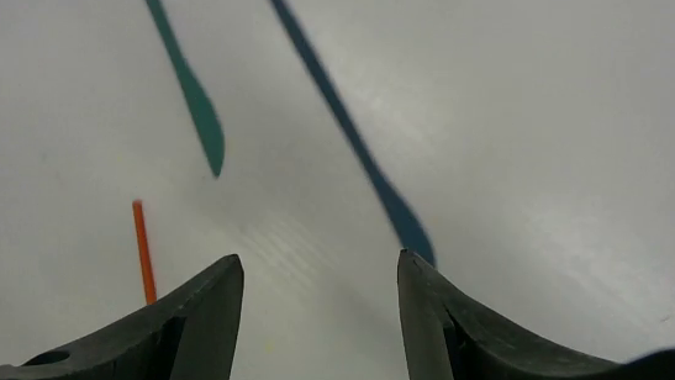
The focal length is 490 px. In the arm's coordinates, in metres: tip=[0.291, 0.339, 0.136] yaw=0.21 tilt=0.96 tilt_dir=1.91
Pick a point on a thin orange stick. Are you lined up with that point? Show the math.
Thin orange stick: pixel (146, 267)
Going straight down, the gripper lands at: (366, 251)
Error right in the picture ≈ -0.124 m
Error up in the picture ≈ -0.008 m
Picture right, in the arm's axes = (cos(yaw), sin(yaw)) = (cos(0.21), sin(0.21)) = (0.978, 0.208)
Picture up, in the arm's axes = (-sin(yaw), cos(yaw)) = (-0.208, 0.978)
Move = error right * picture right + error up * picture up = -0.124 * (0.978, 0.208) + (-0.008) * (-0.208, 0.978) = (-0.120, -0.034) m
Target = tip + move = (0.291, 0.339) + (-0.120, -0.034) = (0.171, 0.305) m
Distance to move = sqrt((-0.120)^2 + (-0.034)^2) = 0.125 m
Lined up (within 0.02 m)? 0.125 >= 0.02, so no
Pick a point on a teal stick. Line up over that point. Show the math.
Teal stick: pixel (201, 109)
Going straight down, the gripper lands at: (366, 251)
Error right in the picture ≈ -0.089 m
Error up in the picture ≈ 0.078 m
Picture right, in the arm's axes = (cos(yaw), sin(yaw)) = (cos(0.21), sin(0.21)) = (0.978, 0.208)
Picture up, in the arm's axes = (-sin(yaw), cos(yaw)) = (-0.208, 0.978)
Move = error right * picture right + error up * picture up = -0.089 * (0.978, 0.208) + 0.078 * (-0.208, 0.978) = (-0.103, 0.058) m
Target = tip + move = (0.291, 0.339) + (-0.103, 0.058) = (0.188, 0.397) m
Distance to move = sqrt((-0.103)^2 + 0.058^2) = 0.118 m
Lined up already (within 0.02 m)? 0.118 >= 0.02, so no
